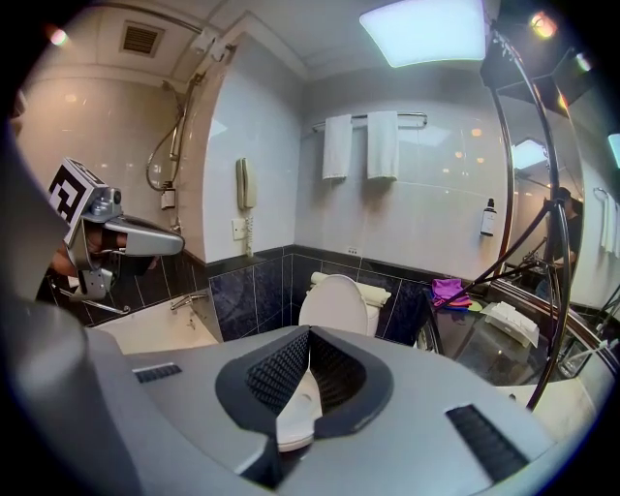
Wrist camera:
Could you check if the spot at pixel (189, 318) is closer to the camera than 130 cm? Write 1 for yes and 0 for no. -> 1
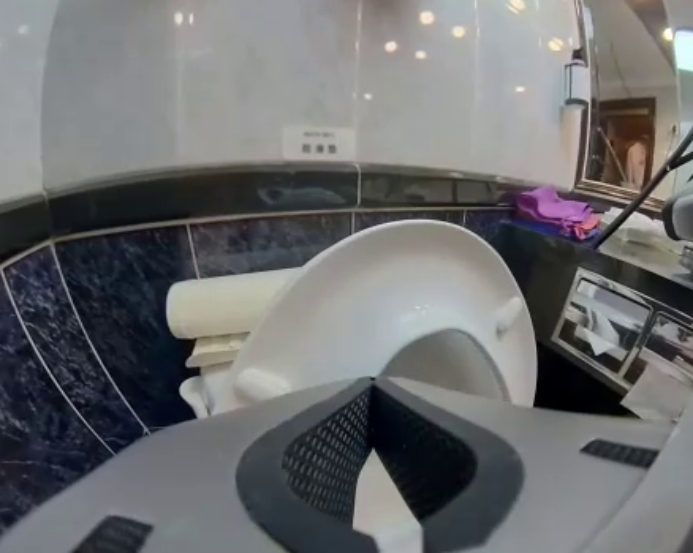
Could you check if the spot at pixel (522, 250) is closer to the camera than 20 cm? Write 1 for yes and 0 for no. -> 0
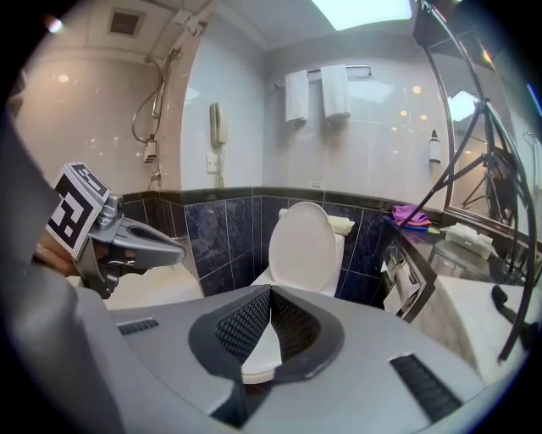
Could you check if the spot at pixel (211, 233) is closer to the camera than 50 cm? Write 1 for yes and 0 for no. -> 0
